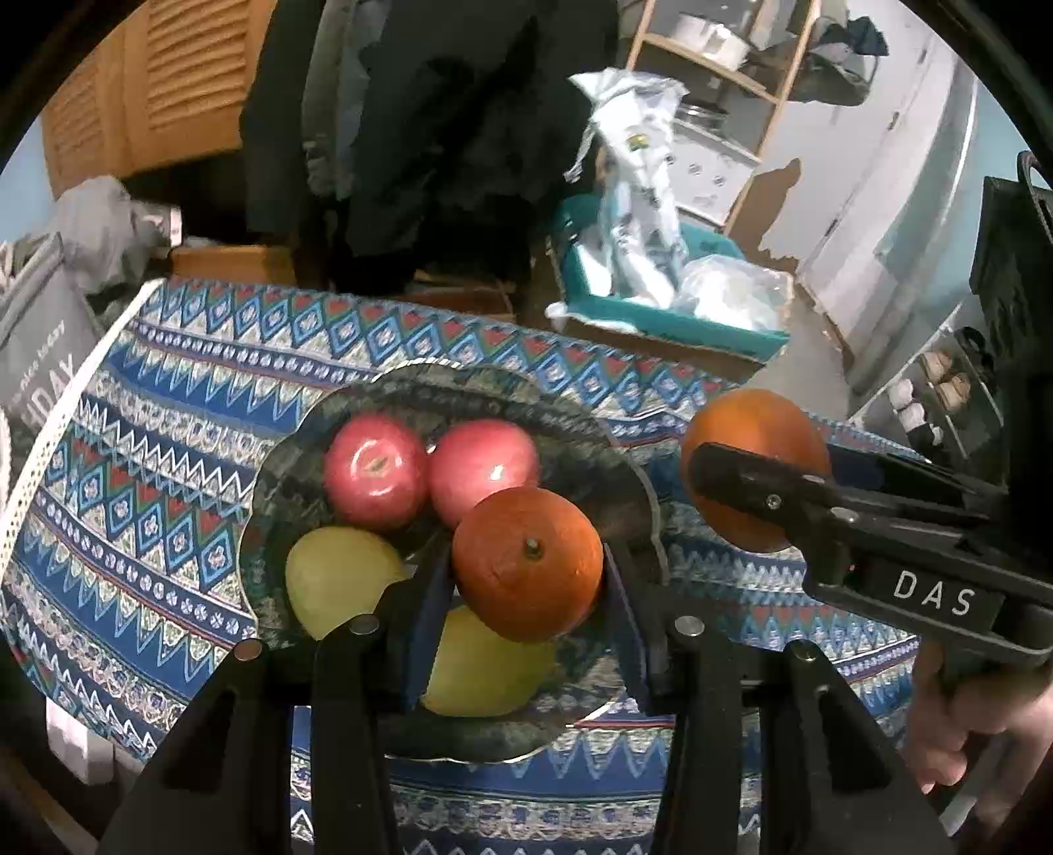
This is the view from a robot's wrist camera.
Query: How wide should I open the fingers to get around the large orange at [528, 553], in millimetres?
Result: roughly 40 millimetres
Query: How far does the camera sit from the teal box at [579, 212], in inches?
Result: 21.3 inches from the camera.
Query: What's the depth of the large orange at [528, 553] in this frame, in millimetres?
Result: Roughly 99 millimetres.
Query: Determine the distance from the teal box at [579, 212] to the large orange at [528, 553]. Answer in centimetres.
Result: roughly 59.0 centimetres
